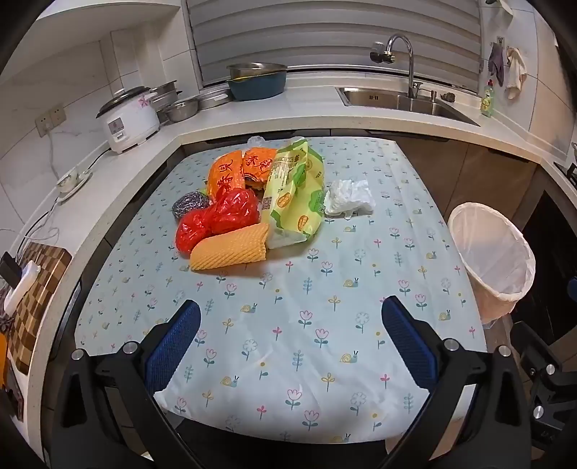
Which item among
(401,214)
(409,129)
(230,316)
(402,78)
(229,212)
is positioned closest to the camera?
(230,316)

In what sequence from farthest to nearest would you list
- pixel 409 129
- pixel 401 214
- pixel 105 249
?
pixel 409 129
pixel 105 249
pixel 401 214

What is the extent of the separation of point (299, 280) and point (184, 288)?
0.173 meters

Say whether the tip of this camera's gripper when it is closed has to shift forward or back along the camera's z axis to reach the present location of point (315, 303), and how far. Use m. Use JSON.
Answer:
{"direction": "forward", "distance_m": 0.135}

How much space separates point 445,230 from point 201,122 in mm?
811

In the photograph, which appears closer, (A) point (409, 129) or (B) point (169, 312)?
(B) point (169, 312)

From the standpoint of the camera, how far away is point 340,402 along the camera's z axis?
17.9 cm

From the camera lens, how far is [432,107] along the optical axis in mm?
801

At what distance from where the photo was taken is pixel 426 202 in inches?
14.42

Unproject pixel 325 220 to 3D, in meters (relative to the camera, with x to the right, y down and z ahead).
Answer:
(0.060, -0.023, 0.363)

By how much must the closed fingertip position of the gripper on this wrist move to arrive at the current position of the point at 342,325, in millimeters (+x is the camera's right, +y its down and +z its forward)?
(63, 72, 111)

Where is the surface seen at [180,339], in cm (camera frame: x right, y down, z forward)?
(-5.0, 4.8, 8.6)

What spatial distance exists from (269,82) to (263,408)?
101.1 centimetres

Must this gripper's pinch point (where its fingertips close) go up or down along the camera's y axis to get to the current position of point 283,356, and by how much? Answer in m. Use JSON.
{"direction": "down", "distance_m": 0.103}

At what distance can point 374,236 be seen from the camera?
326 millimetres

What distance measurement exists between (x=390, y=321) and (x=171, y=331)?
0.346ft

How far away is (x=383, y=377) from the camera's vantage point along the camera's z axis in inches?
7.46

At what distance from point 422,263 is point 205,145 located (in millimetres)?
701

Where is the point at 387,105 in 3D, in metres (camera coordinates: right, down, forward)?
(0.488, -0.646, 0.895)

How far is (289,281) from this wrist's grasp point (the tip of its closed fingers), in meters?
0.164

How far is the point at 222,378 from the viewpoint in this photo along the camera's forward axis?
0.208 meters

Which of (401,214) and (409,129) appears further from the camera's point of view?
(409,129)

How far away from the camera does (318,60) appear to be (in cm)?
88.7

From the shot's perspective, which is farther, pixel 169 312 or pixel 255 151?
pixel 255 151

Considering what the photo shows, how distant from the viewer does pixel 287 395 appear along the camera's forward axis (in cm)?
19.2

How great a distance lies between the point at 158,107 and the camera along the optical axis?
78.1 centimetres

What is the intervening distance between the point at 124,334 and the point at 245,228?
0.860 ft
